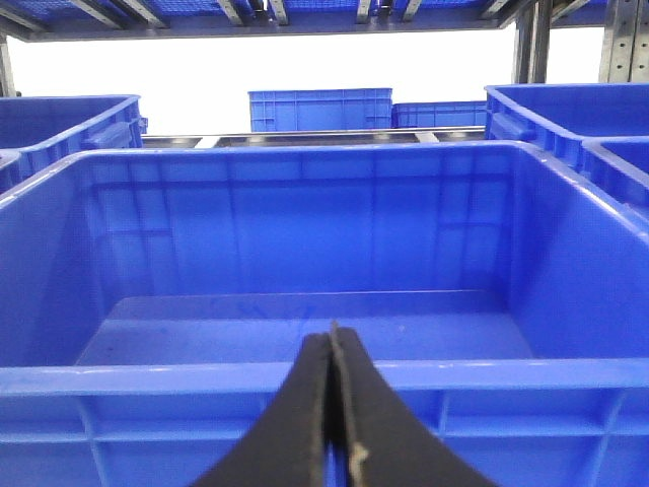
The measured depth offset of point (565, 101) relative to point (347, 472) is 71cm.
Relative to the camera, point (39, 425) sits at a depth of 20cm.
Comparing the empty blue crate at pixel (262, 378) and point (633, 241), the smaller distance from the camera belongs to the empty blue crate at pixel (262, 378).
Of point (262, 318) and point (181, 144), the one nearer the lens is point (262, 318).
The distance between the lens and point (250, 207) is 49cm.
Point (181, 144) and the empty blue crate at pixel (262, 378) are 103cm apart.
